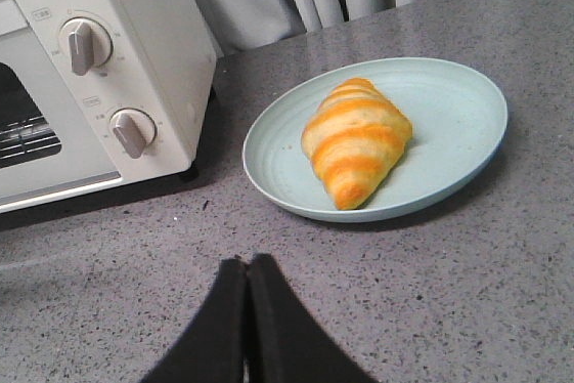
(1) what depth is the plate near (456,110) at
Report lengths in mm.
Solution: The depth is 397 mm.
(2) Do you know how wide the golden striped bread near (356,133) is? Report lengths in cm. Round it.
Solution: About 8 cm across.
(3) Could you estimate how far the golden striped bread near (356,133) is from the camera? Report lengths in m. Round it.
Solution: That's 0.36 m.
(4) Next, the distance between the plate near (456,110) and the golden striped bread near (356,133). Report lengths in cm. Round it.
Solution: Roughly 10 cm.
